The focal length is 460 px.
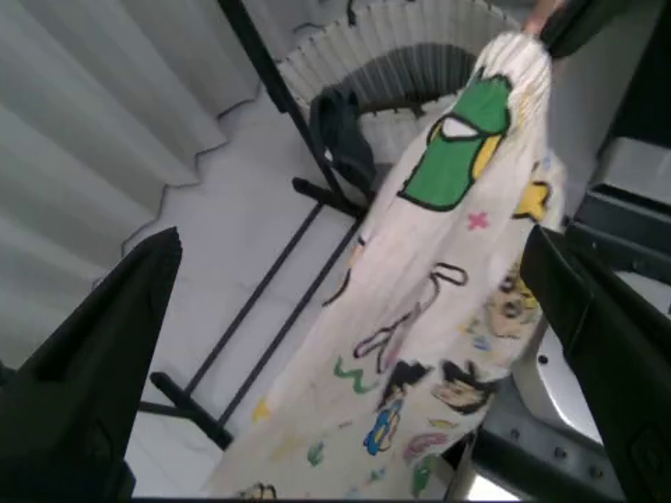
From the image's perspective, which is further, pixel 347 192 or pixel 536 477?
pixel 347 192

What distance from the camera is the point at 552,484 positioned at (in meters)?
0.34

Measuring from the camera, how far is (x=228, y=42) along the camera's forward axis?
4.852 feet

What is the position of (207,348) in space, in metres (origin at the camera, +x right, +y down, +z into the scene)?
(-0.370, 0.283, 1.288)

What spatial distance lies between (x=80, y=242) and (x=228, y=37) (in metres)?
0.82

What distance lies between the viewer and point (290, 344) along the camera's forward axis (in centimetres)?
121.8

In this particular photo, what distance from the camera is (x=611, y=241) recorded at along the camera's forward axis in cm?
40.3

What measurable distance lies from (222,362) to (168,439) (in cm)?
24.8

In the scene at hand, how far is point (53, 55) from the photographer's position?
3.522 feet

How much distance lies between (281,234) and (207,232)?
10.66 inches

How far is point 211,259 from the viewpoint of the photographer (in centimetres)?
142.3

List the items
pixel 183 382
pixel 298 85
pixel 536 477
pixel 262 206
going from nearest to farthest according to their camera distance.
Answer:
pixel 536 477, pixel 298 85, pixel 183 382, pixel 262 206

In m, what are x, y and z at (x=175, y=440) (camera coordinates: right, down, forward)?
(-0.431, 0.512, 1.188)

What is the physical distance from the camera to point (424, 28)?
1.05m

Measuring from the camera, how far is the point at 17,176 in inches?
46.26

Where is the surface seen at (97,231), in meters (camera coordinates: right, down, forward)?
(-0.775, -0.065, 1.429)

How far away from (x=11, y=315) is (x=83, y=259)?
261 mm

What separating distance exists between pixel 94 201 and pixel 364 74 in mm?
902

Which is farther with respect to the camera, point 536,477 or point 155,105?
point 155,105

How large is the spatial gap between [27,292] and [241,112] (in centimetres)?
92.6

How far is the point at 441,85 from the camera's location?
1.19 m

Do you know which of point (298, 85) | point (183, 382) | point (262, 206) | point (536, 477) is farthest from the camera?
point (262, 206)

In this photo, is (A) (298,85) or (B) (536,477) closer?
(B) (536,477)
